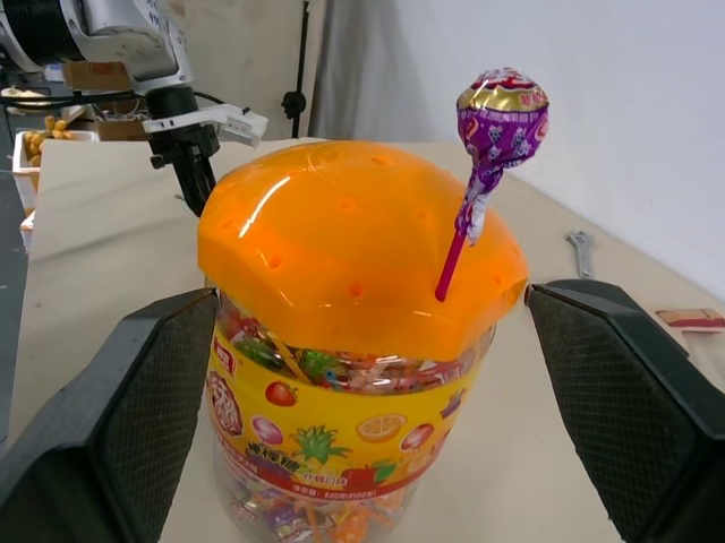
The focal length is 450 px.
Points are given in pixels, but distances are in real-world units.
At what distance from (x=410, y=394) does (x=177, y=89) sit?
320 mm

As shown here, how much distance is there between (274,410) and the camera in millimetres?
161

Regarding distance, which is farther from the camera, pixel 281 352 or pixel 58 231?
pixel 58 231

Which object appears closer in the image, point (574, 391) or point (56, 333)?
point (574, 391)

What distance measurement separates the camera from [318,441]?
165 millimetres

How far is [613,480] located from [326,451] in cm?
11.6

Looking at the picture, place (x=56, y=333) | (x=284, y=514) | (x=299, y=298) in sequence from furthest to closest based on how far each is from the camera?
1. (x=56, y=333)
2. (x=284, y=514)
3. (x=299, y=298)

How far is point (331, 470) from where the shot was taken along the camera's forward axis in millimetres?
175

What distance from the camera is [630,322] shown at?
73mm

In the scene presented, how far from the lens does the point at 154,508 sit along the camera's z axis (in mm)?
68

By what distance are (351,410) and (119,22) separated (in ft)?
1.022

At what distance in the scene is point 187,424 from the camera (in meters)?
0.081

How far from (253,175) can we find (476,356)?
0.107m

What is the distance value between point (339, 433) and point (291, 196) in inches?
3.41

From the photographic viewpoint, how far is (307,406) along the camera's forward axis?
15.5 centimetres

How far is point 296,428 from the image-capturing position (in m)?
0.163

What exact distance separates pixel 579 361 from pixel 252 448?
14.2 cm

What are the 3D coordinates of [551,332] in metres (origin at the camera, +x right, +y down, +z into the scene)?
(0.042, 0.013, 0.094)

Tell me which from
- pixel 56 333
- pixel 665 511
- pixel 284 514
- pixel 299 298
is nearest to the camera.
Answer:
pixel 665 511

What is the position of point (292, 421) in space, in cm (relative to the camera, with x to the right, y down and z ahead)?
(-2.2, 5.5, 16.1)

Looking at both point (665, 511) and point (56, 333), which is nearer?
point (665, 511)

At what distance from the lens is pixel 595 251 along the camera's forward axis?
606mm

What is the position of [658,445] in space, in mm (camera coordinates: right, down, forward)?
(42, 25, 61)
